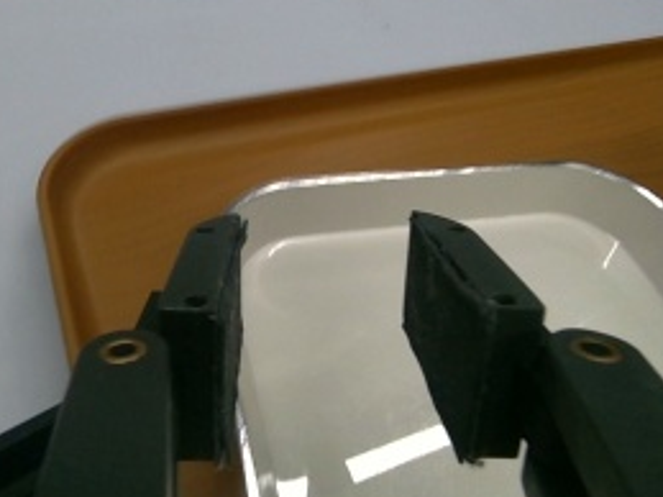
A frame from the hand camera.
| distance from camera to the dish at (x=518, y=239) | 0.20m |
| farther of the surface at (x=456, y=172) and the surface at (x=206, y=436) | the surface at (x=456, y=172) |
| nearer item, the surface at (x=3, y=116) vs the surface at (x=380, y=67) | the surface at (x=3, y=116) |
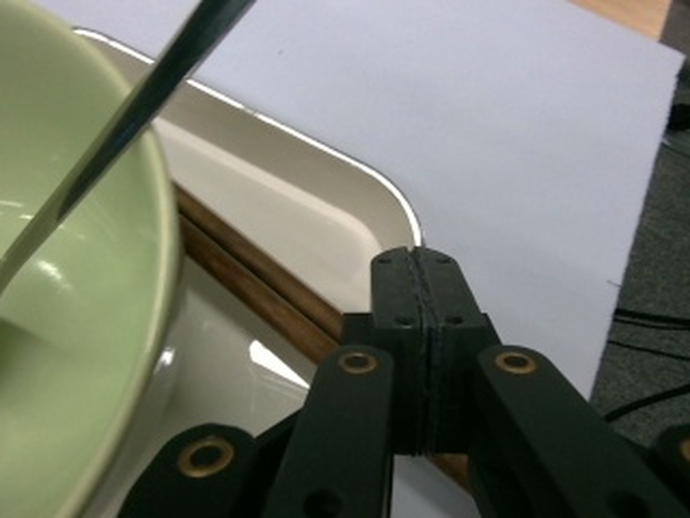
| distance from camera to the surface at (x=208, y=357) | 0.13m |
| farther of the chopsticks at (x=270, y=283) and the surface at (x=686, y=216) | the surface at (x=686, y=216) |
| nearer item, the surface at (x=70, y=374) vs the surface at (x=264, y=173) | the surface at (x=70, y=374) |
